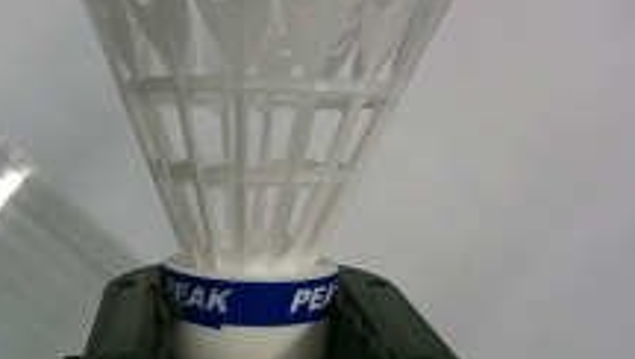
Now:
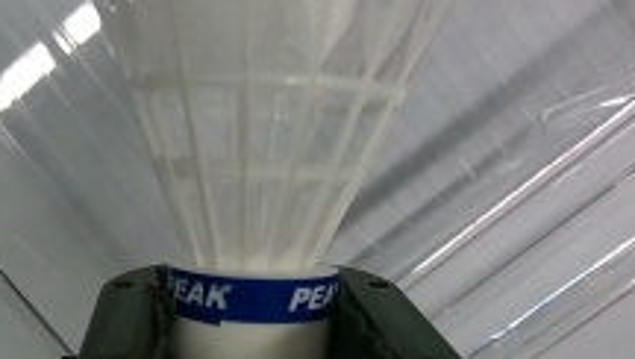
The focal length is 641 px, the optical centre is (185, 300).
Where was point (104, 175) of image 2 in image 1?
out of view
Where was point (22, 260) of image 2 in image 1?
out of view
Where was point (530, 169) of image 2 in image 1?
out of view
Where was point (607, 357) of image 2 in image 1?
out of view
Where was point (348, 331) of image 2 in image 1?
on the gripper
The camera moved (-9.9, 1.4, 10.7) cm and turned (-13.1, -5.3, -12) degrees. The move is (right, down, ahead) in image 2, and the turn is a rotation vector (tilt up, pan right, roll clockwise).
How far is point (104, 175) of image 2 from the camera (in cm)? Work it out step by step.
Match in image 1: out of view, so can't triangulate
Depth: about 17.7 cm
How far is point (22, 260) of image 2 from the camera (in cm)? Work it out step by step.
Match in image 1: out of view, so can't triangulate
Depth: about 18.2 cm
